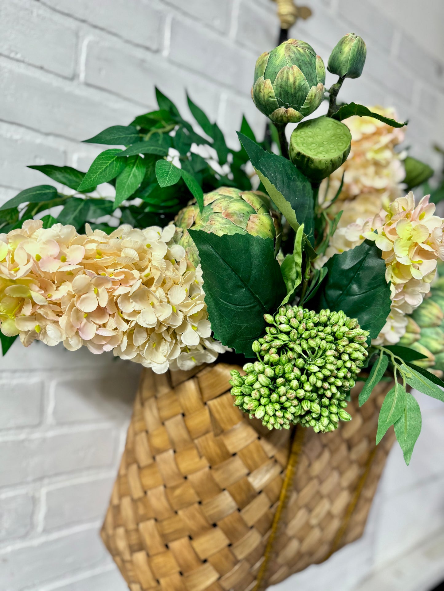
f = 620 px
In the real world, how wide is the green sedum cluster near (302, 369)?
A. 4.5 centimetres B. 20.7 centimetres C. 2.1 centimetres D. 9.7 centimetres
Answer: D
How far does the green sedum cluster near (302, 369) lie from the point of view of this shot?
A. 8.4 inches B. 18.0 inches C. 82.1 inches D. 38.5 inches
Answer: B
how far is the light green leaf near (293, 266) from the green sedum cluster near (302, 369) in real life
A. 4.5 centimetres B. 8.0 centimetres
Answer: B
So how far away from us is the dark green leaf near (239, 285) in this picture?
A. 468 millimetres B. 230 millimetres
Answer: A
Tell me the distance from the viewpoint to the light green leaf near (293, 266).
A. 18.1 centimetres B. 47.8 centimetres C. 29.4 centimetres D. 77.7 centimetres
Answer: B
